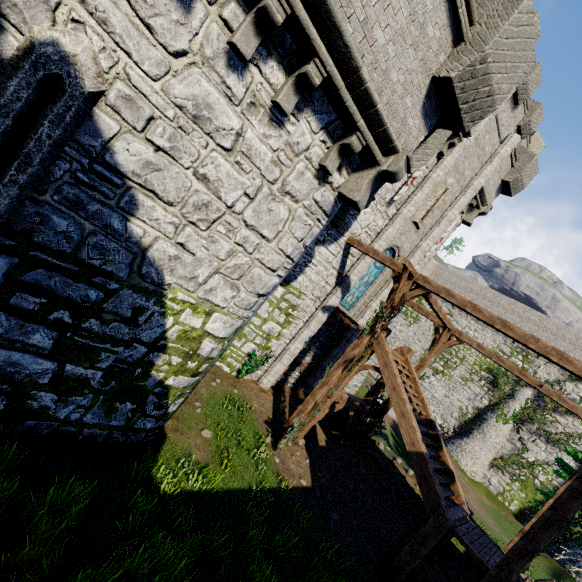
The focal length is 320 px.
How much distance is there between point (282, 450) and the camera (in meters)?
11.6

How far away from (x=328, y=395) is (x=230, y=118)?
9.51m

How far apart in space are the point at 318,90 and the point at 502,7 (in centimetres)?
367

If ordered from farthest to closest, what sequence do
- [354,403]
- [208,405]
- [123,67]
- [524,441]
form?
[524,441] > [354,403] > [208,405] > [123,67]

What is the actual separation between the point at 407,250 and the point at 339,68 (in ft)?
41.0

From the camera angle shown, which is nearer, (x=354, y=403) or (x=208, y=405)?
(x=208, y=405)

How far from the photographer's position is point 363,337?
1136 centimetres

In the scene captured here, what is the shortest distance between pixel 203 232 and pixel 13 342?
3339mm

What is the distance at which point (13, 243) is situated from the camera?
415 cm

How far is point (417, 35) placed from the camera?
536 cm

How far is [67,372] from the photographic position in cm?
548

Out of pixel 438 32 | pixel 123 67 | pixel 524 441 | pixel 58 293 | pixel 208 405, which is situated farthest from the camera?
pixel 524 441

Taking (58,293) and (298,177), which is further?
(298,177)

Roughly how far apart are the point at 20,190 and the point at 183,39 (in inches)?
112

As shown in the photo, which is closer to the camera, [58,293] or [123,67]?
[123,67]

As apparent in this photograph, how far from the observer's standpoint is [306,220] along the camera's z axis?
667 centimetres

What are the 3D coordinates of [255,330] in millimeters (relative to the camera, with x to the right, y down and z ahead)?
(-1526, 1673, 13638)

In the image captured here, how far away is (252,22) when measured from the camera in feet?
14.0

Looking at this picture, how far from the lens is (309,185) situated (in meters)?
6.27

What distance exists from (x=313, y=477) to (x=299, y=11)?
12602 millimetres

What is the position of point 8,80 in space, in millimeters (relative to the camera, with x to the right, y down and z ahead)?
(-3095, -2305, 3320)

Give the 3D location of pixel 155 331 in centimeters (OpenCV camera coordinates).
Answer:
(-258, 77, 602)

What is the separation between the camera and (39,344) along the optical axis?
498 cm
